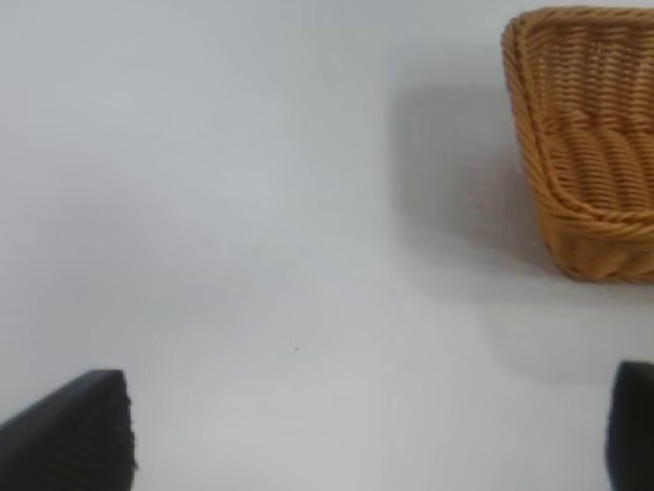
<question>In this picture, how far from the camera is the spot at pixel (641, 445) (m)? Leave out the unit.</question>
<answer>0.108</answer>
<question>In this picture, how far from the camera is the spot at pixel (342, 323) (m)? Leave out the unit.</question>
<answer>0.437</answer>
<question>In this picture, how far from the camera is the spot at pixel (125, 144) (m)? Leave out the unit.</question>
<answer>0.537</answer>
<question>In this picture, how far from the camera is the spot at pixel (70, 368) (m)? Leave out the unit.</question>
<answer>0.422</answer>
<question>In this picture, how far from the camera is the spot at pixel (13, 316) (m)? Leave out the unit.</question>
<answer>0.444</answer>
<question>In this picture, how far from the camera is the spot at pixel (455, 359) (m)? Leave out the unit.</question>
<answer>0.420</answer>
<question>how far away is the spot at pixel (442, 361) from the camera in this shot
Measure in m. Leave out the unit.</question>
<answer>0.420</answer>
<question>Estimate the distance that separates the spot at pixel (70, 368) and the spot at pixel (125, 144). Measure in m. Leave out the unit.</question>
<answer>0.181</answer>
